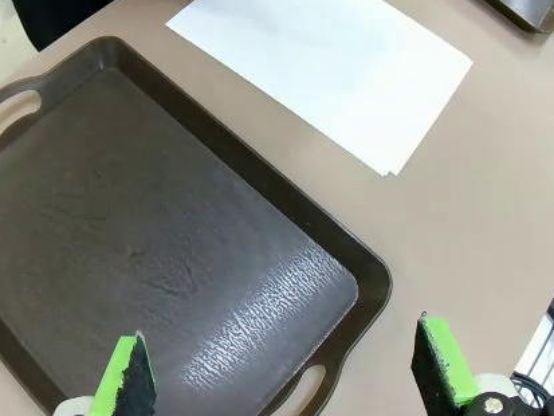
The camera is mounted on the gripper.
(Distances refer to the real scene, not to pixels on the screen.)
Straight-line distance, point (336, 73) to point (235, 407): 14.3 inches.
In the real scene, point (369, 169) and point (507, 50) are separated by 12.0 inches, point to point.
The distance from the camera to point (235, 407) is 14.9 inches.
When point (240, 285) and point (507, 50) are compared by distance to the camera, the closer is point (240, 285).
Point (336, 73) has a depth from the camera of 20.6 inches.
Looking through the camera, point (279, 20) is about 21.3 inches away.
